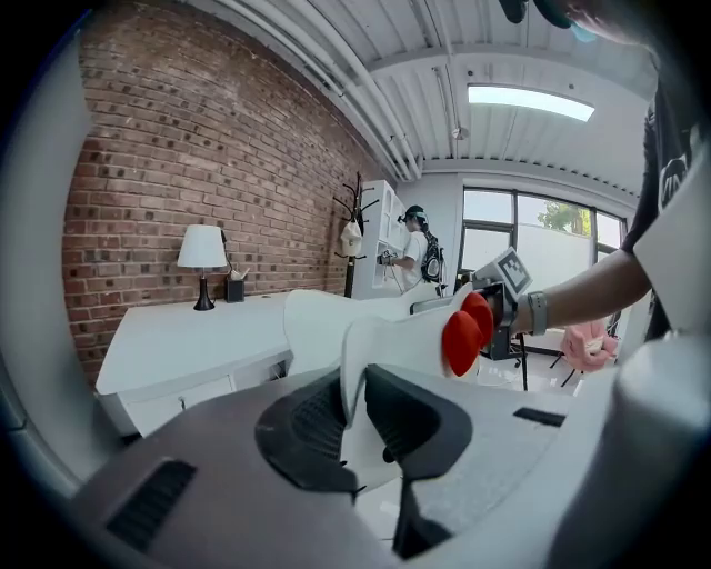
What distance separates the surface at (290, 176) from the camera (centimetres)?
103.1 centimetres
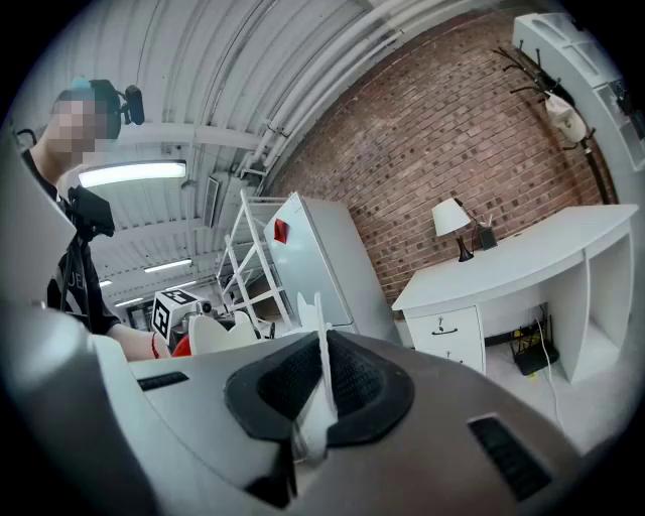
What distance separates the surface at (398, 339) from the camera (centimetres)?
117.7 centimetres
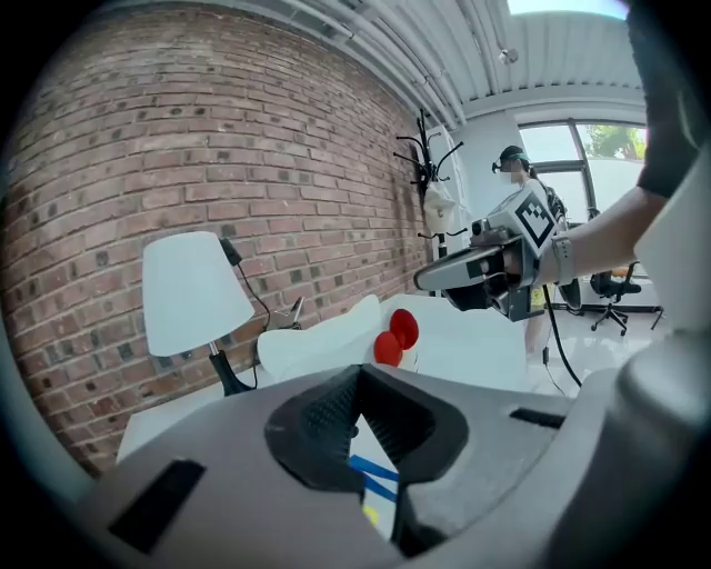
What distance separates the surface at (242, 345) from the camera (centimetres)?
43.1 centimetres
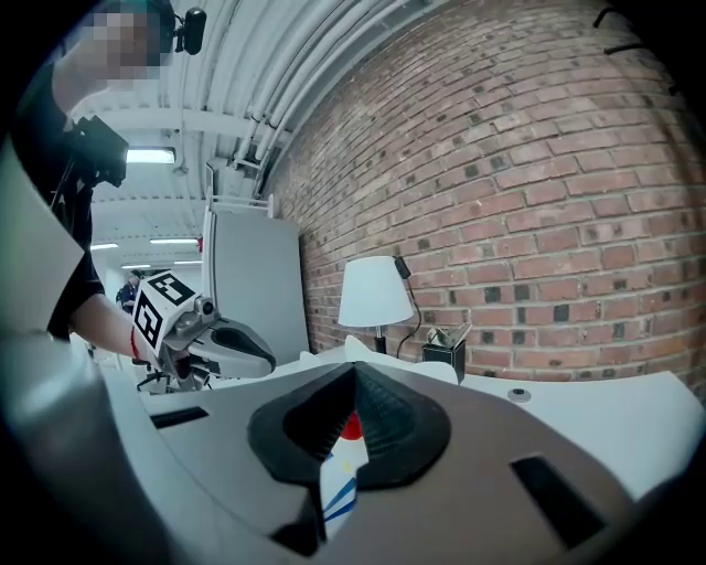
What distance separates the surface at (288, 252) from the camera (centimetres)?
99.7 centimetres
